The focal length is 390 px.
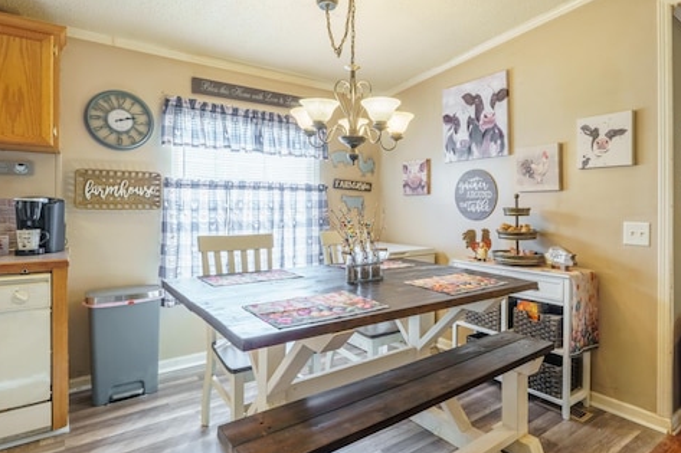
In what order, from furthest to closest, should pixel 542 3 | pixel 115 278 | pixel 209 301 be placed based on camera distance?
pixel 115 278 → pixel 542 3 → pixel 209 301

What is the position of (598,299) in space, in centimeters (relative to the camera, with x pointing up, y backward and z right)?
(-47, -238, 165)

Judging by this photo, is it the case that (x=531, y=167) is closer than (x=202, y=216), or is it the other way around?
(x=531, y=167)

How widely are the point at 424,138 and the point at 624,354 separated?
2369 mm

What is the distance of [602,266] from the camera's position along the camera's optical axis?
7.73 feet

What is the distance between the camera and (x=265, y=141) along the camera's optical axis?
3517 millimetres

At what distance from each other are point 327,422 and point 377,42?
2707 millimetres

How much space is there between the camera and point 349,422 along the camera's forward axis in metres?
1.39

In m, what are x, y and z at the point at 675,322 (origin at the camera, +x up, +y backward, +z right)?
(-0.56, -2.13, 1.95)

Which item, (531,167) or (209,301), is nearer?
(209,301)

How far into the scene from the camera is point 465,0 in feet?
7.90

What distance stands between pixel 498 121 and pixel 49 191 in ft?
10.7

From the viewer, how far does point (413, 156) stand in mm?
3841

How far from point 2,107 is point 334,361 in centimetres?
271

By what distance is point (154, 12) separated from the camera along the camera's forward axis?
2.63 meters

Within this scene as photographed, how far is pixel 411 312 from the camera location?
5.24 ft

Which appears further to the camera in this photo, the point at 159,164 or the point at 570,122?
the point at 159,164

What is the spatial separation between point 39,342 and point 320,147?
2.46 m

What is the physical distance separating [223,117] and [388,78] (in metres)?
1.62

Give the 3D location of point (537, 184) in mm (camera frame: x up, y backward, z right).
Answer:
(301, -2686, 1421)

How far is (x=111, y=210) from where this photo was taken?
3.02 m

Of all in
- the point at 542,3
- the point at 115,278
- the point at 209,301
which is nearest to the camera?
the point at 209,301

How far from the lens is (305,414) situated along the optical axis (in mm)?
1442
